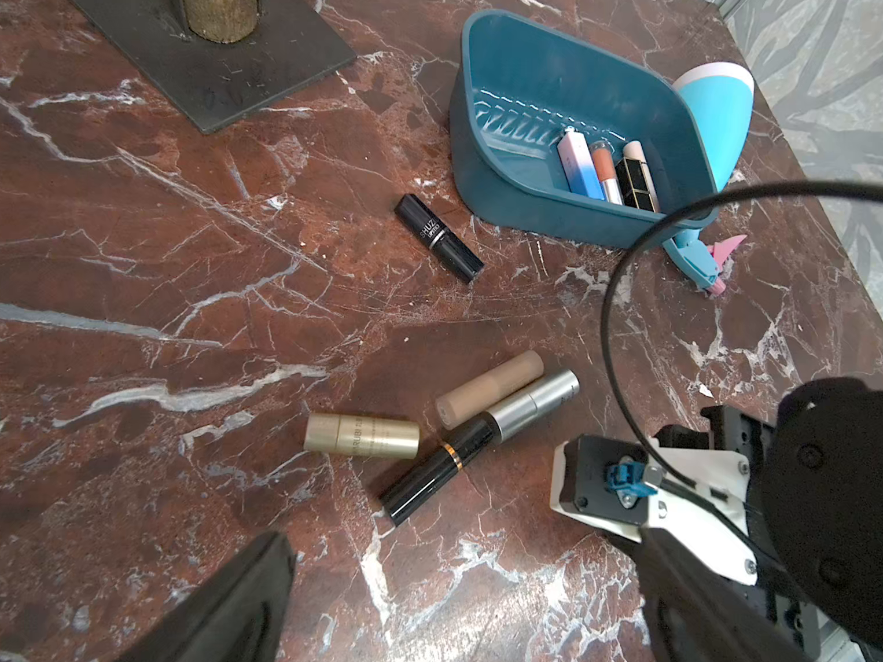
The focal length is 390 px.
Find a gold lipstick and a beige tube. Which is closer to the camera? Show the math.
Gold lipstick: at (361, 442), depth ≈ 22.0 cm
Beige tube: at (489, 392), depth ≈ 26.0 cm
Compare the depths: 22.0 < 26.0
Closer to the camera: gold lipstick
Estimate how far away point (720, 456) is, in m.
0.191
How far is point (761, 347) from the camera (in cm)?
41.4
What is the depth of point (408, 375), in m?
0.262
